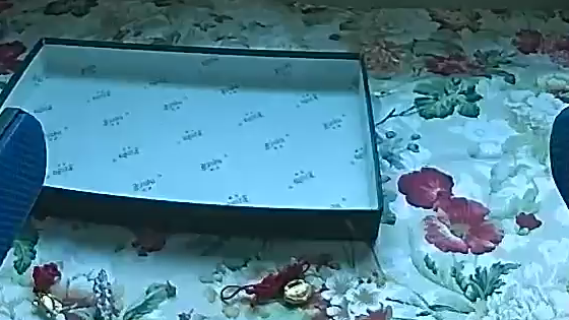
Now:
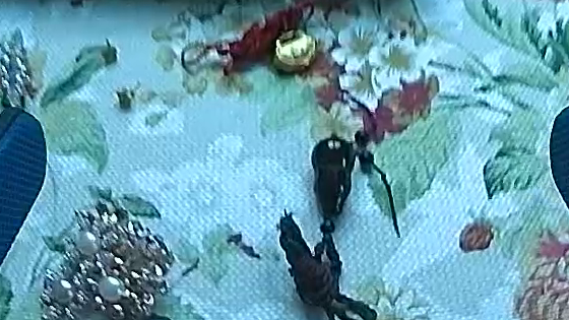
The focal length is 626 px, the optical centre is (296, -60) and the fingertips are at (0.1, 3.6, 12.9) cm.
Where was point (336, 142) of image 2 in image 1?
out of view
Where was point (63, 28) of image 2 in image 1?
[134, 270]
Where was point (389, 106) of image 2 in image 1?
out of view
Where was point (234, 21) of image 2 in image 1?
[255, 272]
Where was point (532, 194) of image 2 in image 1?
out of view
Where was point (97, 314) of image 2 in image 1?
out of view
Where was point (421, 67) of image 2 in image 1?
[380, 301]
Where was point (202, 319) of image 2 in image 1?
out of view
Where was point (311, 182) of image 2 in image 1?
out of view
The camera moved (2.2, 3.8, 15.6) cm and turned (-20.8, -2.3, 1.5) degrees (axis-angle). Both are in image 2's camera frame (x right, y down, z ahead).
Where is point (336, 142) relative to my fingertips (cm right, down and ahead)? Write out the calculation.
Match in image 1: out of view, so can't triangulate
Estimated depth ≈ 23.8 cm
Right of the camera ≈ 1.6 cm
Down from the camera ≈ 8.0 cm
From the fingertips = (right, down, depth) - fingertips = (1.6, 8.0, 23.8) - (0.1, 3.6, 12.9) = (1.5, 4.4, 10.9) cm
Is that point where the fingertips would close? no
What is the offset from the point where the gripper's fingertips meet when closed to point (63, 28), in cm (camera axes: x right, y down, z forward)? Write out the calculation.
Match in image 1: (134, 270)
Lens distortion: too large to triangulate
Estimated depth ≈ 29.1 cm
Right of the camera ≈ -11.5 cm
Down from the camera ≈ 4.3 cm
From the fingertips = (right, down, depth) - fingertips = (-11.5, 4.3, 29.1) - (0.1, 3.6, 12.9) = (-11.6, 0.7, 16.2) cm
Is that point where the fingertips would close? no
